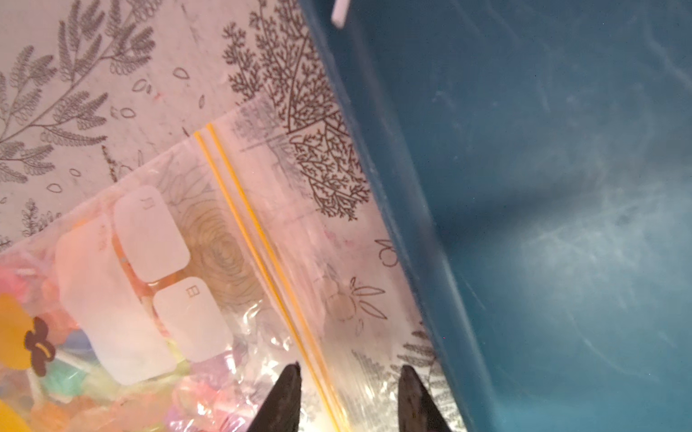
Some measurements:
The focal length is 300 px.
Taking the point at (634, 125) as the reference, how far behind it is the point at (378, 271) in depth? 2.7 centimeters
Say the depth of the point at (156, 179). 10.2 centimeters
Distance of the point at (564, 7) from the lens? 6.1 centimeters
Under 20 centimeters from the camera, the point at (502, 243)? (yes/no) yes
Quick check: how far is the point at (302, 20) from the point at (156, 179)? 6.8 centimeters
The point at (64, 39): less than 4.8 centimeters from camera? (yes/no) no
